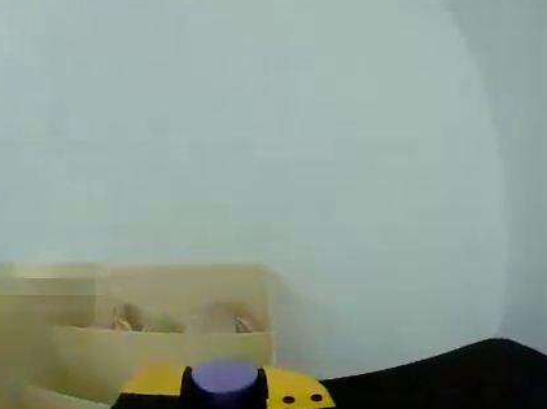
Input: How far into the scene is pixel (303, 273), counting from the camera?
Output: 27.6 centimetres
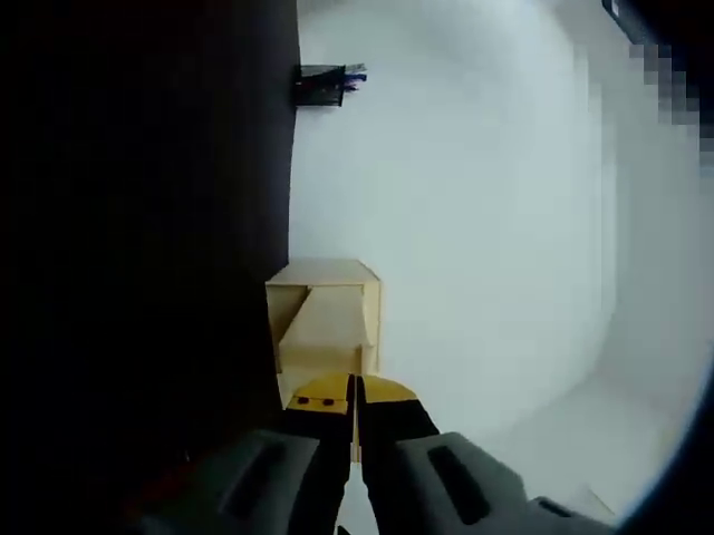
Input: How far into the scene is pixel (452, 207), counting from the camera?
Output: 51.2 centimetres
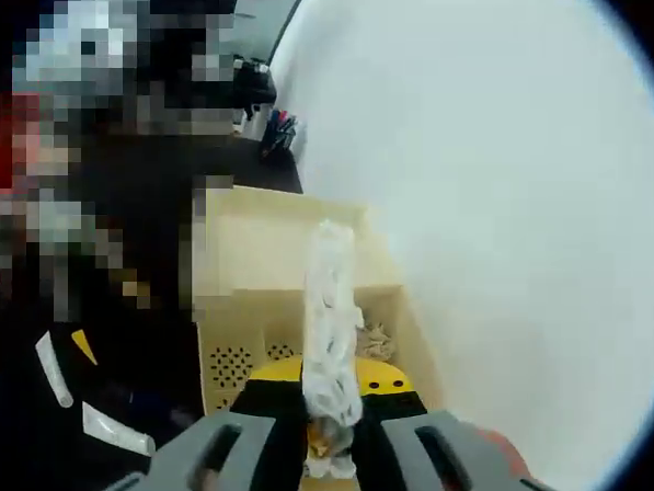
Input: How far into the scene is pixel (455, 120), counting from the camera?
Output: 17.8 centimetres
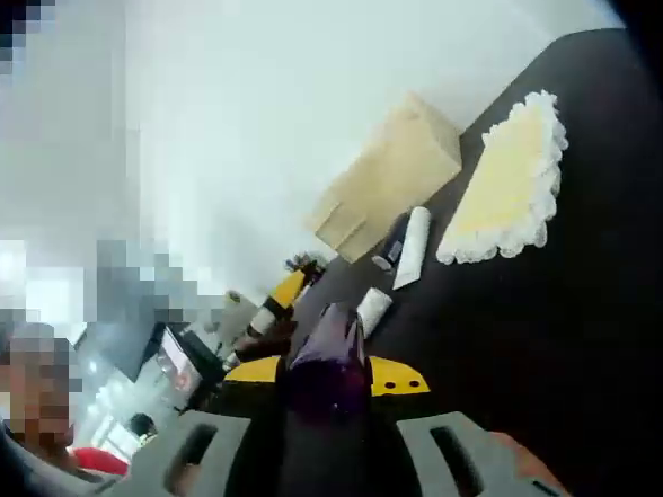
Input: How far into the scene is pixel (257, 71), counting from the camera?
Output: 53.5 centimetres
